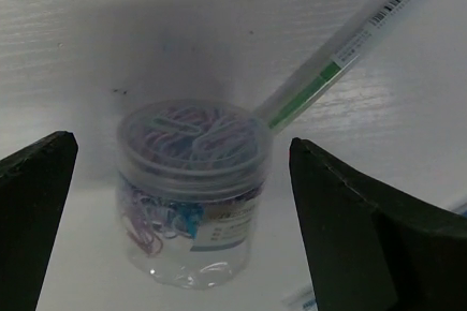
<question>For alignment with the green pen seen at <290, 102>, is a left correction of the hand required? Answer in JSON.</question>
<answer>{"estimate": false}</answer>
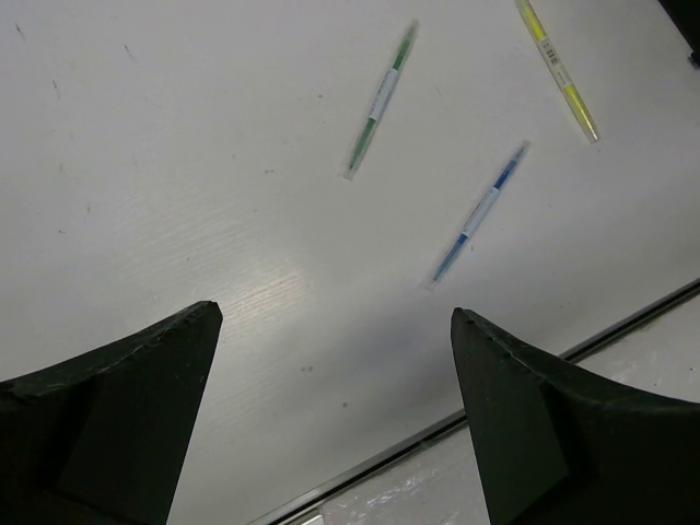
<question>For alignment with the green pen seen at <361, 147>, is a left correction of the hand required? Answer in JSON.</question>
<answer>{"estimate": false}</answer>
